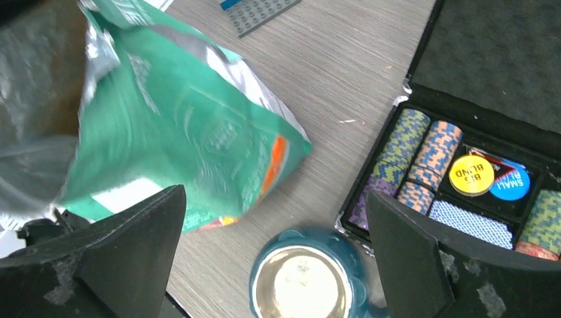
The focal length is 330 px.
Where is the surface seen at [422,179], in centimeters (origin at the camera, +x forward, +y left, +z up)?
(41.1, -18.0, -2.6)

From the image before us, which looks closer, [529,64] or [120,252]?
[120,252]

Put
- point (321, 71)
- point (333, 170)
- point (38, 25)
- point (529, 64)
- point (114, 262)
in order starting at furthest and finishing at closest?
point (321, 71), point (333, 170), point (529, 64), point (38, 25), point (114, 262)

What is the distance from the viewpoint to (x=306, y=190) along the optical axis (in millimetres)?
486

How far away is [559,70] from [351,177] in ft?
0.872

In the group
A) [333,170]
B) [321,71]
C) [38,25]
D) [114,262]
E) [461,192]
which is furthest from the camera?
[321,71]

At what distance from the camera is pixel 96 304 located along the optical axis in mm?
80

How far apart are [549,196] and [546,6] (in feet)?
0.692

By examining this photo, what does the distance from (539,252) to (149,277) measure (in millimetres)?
427

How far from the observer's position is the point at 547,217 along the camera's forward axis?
0.373 metres

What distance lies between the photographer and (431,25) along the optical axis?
383mm

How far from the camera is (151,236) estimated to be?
0.375ft

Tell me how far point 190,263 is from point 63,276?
0.459 metres

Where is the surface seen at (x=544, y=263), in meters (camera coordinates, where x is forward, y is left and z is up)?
(0.066, -0.054, -0.021)

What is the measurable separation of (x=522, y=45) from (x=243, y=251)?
433 millimetres

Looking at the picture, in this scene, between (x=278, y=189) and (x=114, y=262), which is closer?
(x=114, y=262)

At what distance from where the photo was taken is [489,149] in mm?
423

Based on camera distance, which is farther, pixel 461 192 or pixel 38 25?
pixel 461 192

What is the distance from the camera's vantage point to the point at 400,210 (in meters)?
0.113

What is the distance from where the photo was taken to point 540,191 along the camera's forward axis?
0.399 meters

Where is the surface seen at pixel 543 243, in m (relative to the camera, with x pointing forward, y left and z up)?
(0.367, -0.298, -0.095)

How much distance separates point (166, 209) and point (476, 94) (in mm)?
423

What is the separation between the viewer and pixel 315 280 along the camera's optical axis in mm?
419
